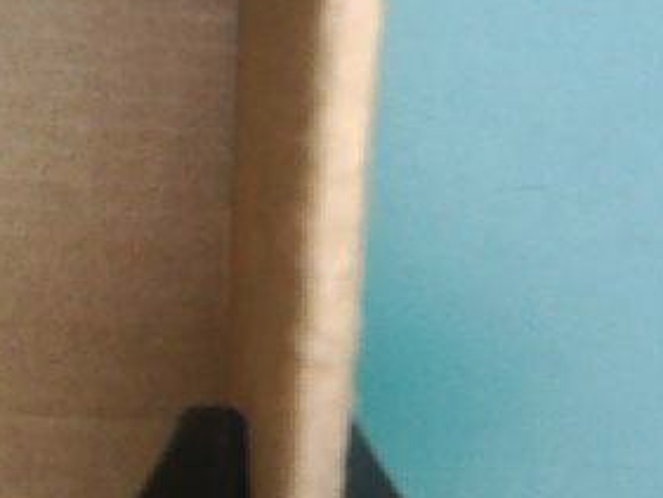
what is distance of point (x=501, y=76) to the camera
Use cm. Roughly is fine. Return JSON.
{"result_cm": 19}
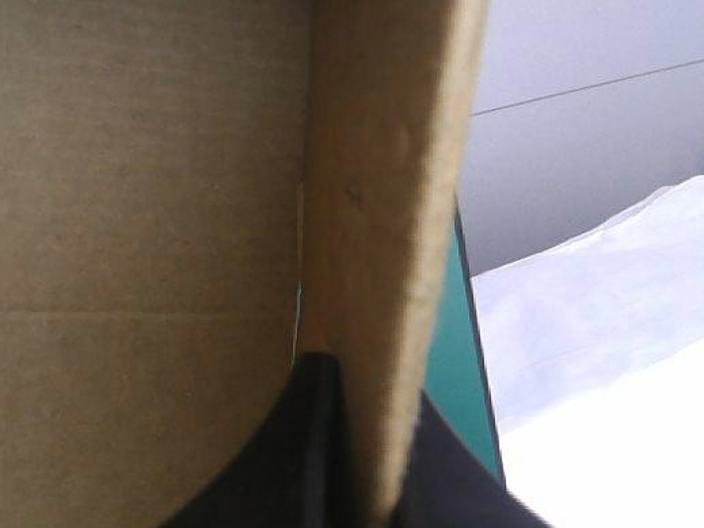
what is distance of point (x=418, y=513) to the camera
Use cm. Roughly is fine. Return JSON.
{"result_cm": 7}
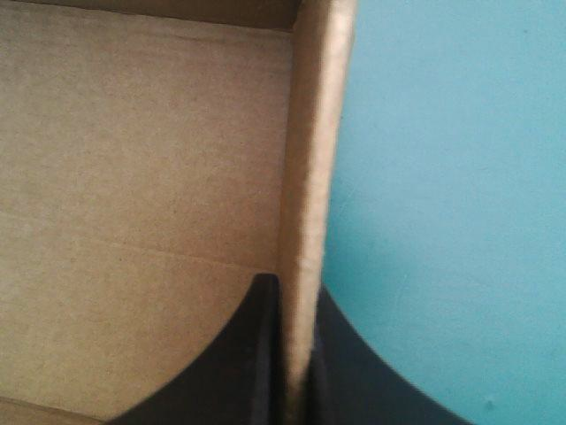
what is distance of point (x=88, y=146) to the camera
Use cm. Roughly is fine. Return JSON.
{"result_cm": 18}
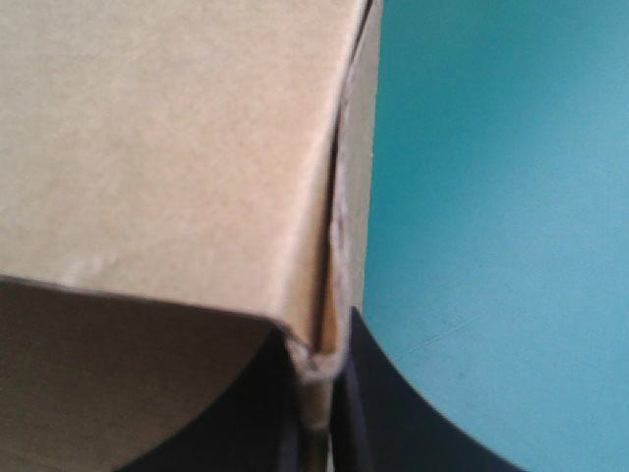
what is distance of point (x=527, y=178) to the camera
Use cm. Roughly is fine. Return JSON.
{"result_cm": 30}
